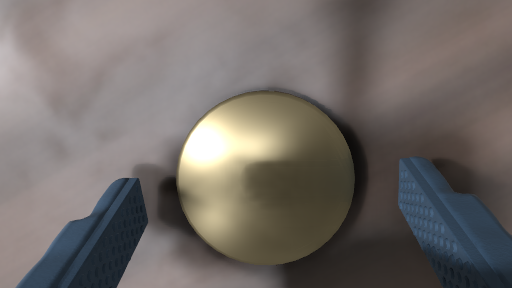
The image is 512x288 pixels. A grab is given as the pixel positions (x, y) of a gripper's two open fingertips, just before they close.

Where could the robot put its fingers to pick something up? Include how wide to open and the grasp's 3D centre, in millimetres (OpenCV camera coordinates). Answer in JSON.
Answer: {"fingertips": [[155, 162], [378, 190]], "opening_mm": 90, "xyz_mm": [4, 13, 173]}

